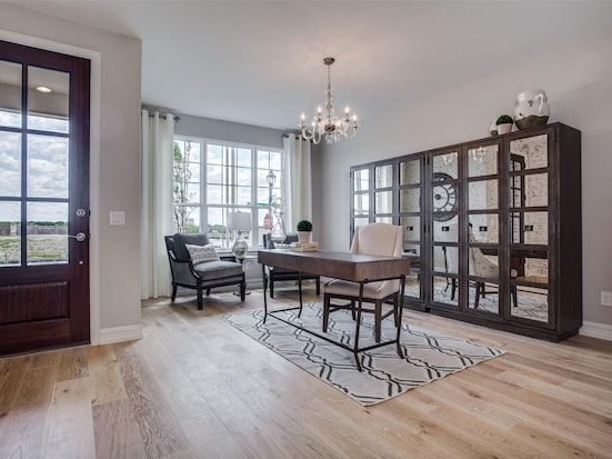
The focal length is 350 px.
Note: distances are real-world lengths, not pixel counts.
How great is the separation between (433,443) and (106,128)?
10.6ft

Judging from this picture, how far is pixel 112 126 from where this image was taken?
3.00 m

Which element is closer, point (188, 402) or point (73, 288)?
point (188, 402)

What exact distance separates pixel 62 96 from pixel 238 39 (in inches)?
61.0

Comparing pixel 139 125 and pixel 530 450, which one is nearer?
pixel 530 450

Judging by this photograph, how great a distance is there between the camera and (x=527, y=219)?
3192 mm

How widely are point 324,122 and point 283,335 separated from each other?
2.06 meters

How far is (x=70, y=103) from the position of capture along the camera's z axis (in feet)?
9.44

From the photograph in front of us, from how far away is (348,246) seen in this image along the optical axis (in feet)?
19.2

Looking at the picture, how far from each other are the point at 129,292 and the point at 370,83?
342cm

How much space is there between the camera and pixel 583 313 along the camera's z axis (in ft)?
10.5

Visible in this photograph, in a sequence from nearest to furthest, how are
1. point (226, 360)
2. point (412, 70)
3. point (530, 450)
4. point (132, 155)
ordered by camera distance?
point (530, 450) → point (226, 360) → point (132, 155) → point (412, 70)

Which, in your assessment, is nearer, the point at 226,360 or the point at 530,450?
the point at 530,450

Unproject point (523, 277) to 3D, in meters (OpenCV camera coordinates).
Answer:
(2.00, 0.44, 3.22)

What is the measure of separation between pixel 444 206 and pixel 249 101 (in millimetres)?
2889

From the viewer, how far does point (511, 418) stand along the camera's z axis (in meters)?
1.81

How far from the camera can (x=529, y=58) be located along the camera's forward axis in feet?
11.5

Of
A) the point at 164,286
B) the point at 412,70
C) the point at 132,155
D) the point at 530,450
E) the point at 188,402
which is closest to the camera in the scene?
the point at 530,450

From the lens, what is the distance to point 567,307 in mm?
3039

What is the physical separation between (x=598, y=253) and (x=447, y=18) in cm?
242

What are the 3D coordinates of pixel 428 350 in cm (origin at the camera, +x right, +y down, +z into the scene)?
(98, 97, 280)

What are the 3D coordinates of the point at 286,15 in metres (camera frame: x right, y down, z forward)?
(-0.16, -1.71, 2.78)

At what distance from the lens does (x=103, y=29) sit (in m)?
2.98
